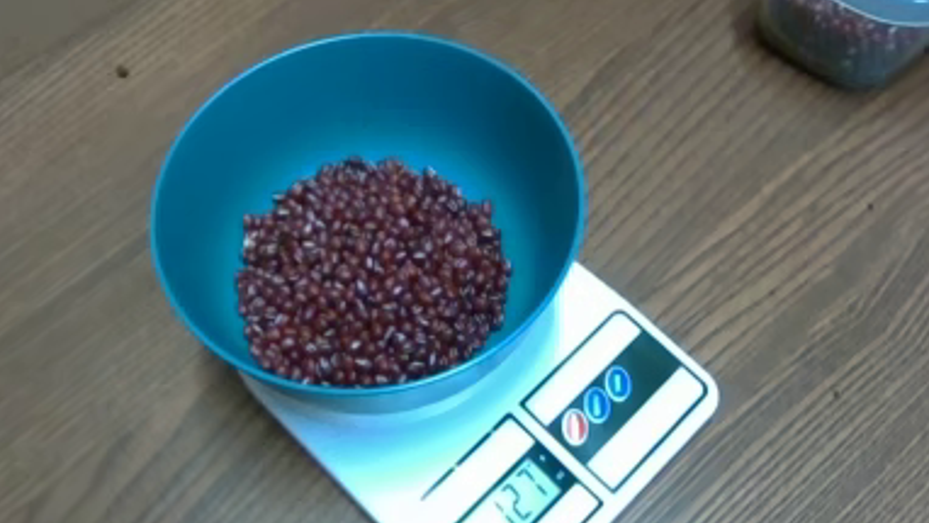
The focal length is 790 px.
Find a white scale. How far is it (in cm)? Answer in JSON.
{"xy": [492, 475], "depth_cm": 33.6}
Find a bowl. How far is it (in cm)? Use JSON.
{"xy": [373, 96], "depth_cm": 35.9}
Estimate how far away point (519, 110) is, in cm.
33.0
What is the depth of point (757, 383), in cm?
36.8
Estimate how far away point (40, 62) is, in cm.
48.8
